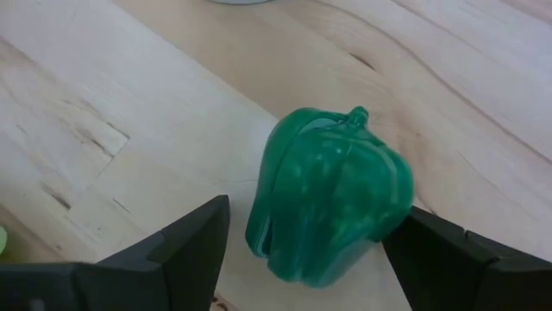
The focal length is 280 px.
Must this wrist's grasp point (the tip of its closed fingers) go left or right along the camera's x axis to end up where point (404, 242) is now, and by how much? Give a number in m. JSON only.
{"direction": "right", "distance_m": 0.029}

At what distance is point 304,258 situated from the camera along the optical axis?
0.08 meters

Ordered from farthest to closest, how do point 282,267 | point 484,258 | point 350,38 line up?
point 350,38, point 282,267, point 484,258

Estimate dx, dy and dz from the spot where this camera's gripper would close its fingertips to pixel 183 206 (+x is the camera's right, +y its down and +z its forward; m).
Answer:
(-0.049, 0.001, 0.004)

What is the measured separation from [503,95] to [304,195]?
108 millimetres

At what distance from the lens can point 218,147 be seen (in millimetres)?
118

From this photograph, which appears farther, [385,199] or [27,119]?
[27,119]

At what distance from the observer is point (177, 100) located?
12.2cm

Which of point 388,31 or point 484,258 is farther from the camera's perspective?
point 388,31

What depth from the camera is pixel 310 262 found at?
3.22 inches

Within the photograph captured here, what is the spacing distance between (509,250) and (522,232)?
0.07 metres

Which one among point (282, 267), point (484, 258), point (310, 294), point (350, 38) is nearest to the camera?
point (484, 258)

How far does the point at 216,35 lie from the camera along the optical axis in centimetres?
12.9

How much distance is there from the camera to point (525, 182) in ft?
0.37

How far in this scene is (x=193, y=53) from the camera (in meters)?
0.13

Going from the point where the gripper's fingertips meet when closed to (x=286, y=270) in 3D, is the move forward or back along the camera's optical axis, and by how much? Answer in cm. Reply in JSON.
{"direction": "back", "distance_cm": 2.5}

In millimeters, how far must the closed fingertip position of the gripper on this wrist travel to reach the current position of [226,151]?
39

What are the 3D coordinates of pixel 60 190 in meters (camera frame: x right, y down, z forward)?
(-0.090, 0.014, 0.115)

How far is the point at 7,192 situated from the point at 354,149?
0.14 m

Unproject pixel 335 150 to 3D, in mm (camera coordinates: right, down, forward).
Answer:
(16, -2, 76)

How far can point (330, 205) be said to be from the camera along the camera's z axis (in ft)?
0.25

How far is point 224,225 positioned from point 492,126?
0.386ft

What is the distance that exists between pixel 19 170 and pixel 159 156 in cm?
5.9

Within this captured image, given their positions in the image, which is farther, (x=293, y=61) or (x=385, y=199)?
(x=293, y=61)

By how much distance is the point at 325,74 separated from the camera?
124 mm

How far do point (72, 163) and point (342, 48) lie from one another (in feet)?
0.42

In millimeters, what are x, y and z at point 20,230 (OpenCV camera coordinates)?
(-104, 29, 112)
